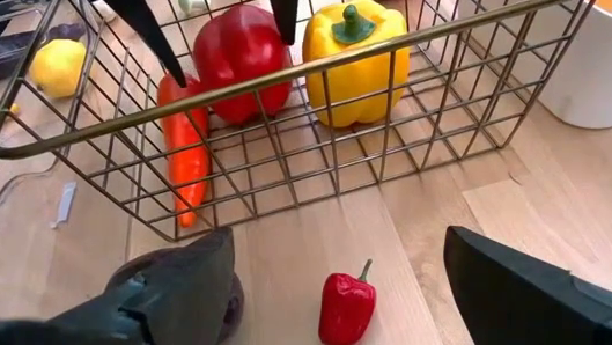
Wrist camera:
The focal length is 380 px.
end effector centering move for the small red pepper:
right 1.0 centimeters, down 6.4 centimeters
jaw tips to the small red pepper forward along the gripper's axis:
5.5 centimeters
